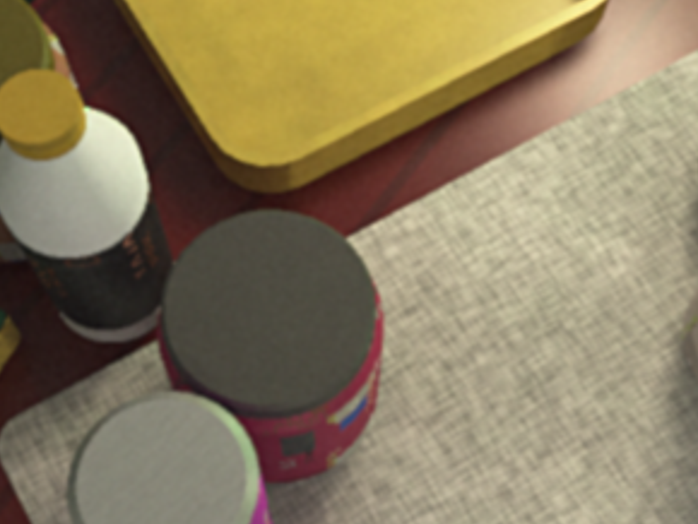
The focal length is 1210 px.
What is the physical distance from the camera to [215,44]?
2.061ft

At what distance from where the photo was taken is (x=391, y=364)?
563 millimetres

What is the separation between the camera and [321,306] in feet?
1.50

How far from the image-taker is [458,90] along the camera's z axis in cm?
60.5

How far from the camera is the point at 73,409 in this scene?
0.55 metres

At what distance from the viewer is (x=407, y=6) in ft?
2.10

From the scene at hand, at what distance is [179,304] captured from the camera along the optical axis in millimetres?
459
